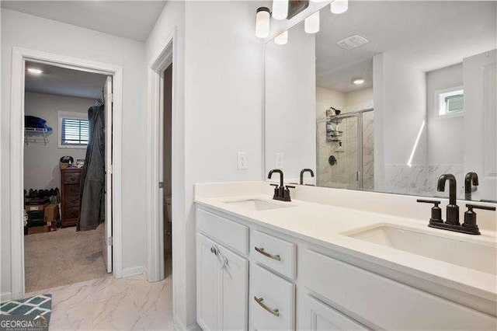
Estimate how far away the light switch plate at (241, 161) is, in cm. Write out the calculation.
Edges: (242, 151), (242, 170)
Actual span ≈ 13.3 cm
Span in the image = 170 − 151 = 19 px
Focal length ≈ 250 px
Distance = focal length × actual span ÷ span in the image = 250 × 13.3 ÷ 19 = 175.0 cm
